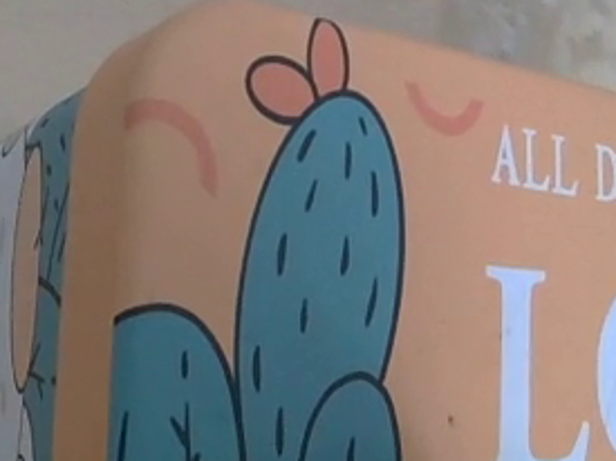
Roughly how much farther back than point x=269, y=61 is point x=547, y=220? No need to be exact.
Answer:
Around 2 cm
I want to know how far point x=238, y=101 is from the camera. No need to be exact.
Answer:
Around 8 cm
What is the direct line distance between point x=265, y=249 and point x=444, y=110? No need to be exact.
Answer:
Around 3 cm
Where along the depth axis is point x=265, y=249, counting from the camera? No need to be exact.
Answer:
Around 8 cm
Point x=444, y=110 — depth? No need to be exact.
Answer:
Around 10 cm
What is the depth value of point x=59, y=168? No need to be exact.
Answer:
Around 9 cm
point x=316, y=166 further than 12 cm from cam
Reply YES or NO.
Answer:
NO
